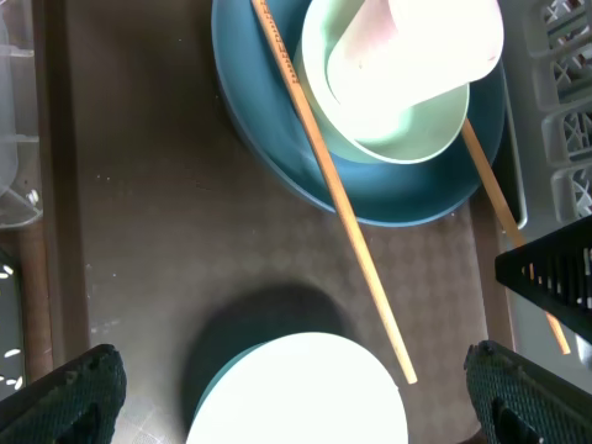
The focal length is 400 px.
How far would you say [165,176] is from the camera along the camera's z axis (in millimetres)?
228

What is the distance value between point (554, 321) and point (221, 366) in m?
0.204

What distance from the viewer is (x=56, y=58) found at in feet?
0.694

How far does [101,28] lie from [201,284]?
0.155m

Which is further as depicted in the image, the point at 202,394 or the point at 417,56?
the point at 202,394

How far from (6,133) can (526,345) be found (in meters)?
0.350

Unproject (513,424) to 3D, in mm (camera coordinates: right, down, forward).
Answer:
(44, 41, 81)

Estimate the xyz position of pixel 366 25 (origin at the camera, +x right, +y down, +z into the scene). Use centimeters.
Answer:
(3.7, -10.3, 20.9)

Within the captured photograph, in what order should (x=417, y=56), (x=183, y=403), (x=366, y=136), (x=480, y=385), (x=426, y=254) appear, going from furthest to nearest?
1. (x=426, y=254)
2. (x=366, y=136)
3. (x=183, y=403)
4. (x=417, y=56)
5. (x=480, y=385)

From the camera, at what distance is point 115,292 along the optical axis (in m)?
0.210

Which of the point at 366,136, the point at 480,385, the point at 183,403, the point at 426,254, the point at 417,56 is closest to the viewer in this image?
the point at 480,385

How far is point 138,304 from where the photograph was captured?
214 millimetres

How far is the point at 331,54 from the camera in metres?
0.243

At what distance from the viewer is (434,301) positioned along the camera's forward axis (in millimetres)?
292

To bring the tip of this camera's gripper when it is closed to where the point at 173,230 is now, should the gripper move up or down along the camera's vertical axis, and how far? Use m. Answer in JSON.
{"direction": "up", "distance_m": 0.029}

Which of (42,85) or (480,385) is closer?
(480,385)

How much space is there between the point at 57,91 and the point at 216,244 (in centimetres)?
11.8

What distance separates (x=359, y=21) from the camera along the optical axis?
0.216m

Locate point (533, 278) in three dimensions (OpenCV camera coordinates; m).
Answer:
(0.117, 0.028, 0.197)

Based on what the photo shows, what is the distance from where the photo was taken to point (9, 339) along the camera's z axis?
188 mm

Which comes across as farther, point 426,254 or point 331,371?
point 426,254

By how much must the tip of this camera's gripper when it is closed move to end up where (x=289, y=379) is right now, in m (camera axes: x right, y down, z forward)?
(-0.002, 0.053, 0.126)

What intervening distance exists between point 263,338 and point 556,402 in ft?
0.621

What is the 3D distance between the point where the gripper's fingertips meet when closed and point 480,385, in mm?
44

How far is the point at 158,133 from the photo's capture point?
0.751 ft

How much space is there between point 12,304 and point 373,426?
0.196 meters

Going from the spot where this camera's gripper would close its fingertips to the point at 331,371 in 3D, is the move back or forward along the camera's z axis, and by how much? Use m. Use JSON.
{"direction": "forward", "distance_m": 0.125}
